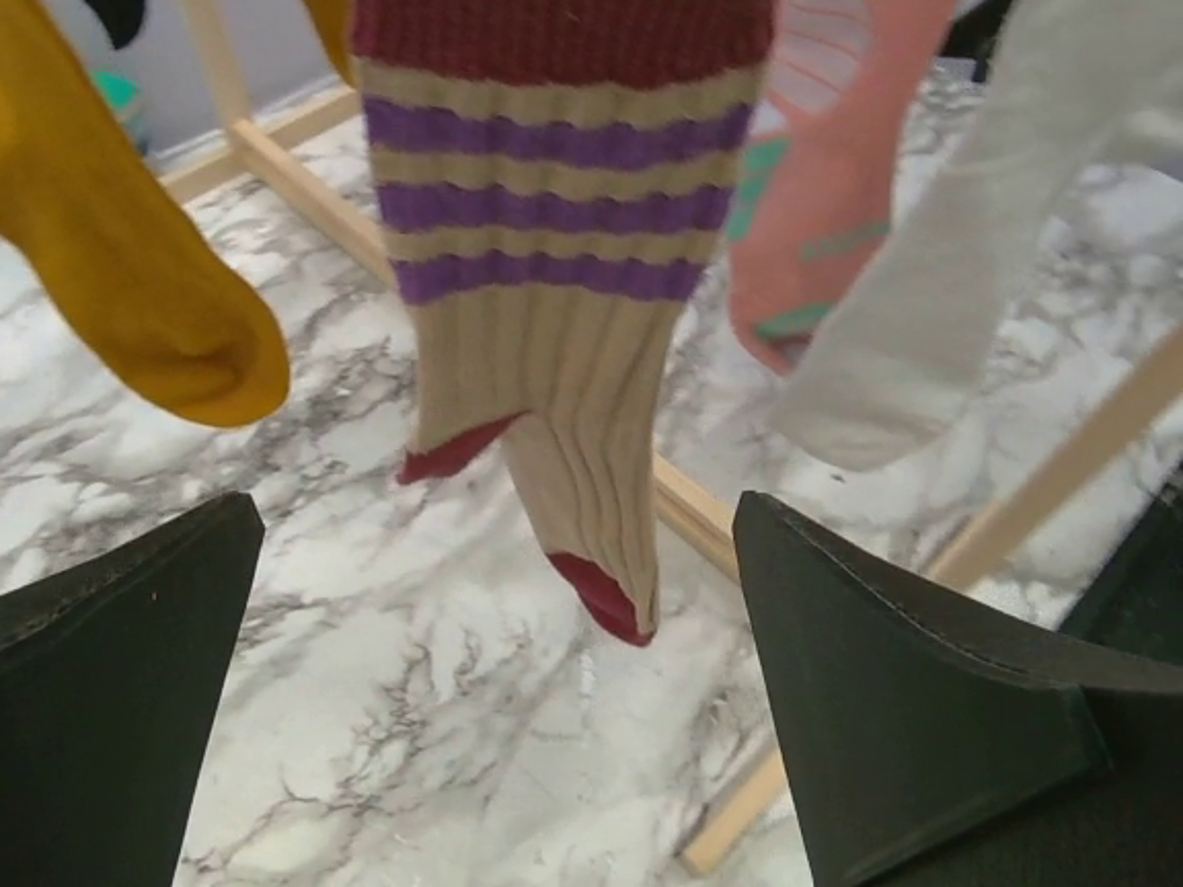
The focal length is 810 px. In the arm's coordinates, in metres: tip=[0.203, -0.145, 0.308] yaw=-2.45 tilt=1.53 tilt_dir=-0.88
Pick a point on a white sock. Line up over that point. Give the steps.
White sock: at (1089, 56)
Spot straight below the gripper: (525, 825)
Gap right in the image: about 0.149 m
Gap up in the image: about 0.118 m
Image right, in the arm's axes = (cos(yaw), sin(yaw)) = (cos(-2.45), sin(-2.45)) = (-0.770, -0.638)
Image up, in the arm's axes = (-sin(yaw), cos(yaw)) = (0.638, -0.770)
Move = gap right * image right + gap up * image up = 0.149 * (-0.770, -0.638) + 0.118 * (0.638, -0.770) = (-0.039, -0.186) m
Goal = tip + move = (0.203, -0.145) + (-0.039, -0.186) = (0.164, -0.331) m
Distance to move = sqrt((-0.039)^2 + (-0.186)^2) = 0.190 m
Lined up before the move (within 0.02 m)? 0.190 >= 0.02, so no
